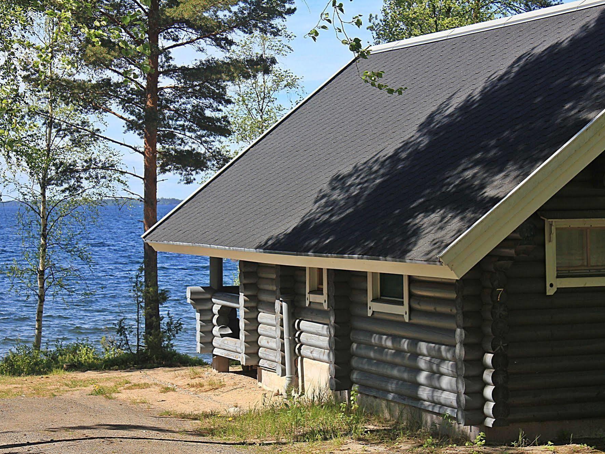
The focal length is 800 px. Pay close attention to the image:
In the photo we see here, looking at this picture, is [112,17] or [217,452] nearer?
[217,452]

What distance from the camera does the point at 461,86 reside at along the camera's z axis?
41.1 feet

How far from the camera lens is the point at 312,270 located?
1250cm

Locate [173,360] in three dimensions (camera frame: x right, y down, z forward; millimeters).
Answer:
(-3175, 3284, 19744)

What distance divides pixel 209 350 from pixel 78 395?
2.76 metres

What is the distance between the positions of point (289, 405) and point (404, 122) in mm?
4759

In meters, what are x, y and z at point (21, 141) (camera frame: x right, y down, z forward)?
(-6.59, -2.00, 18.91)

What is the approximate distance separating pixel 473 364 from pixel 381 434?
1627 millimetres

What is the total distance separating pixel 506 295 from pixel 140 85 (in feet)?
17.7

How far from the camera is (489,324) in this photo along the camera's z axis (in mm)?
9343

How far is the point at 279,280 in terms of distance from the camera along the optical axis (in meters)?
13.1

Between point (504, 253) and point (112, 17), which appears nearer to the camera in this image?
point (504, 253)

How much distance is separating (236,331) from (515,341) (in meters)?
7.84

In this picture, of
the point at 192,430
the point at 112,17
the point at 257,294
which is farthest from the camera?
the point at 112,17

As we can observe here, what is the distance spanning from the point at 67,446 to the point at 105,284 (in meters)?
45.3

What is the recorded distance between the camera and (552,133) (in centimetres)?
916

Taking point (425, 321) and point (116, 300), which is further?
point (116, 300)

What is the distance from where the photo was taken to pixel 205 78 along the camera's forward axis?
72.0 ft

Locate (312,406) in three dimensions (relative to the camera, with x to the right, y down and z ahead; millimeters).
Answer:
(140, 2597, 11601)

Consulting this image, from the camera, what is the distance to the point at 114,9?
21.3 metres

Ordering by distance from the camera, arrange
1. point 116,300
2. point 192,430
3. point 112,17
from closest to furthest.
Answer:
1. point 192,430
2. point 112,17
3. point 116,300

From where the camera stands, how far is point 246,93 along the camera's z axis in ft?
114

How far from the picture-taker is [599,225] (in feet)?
32.1
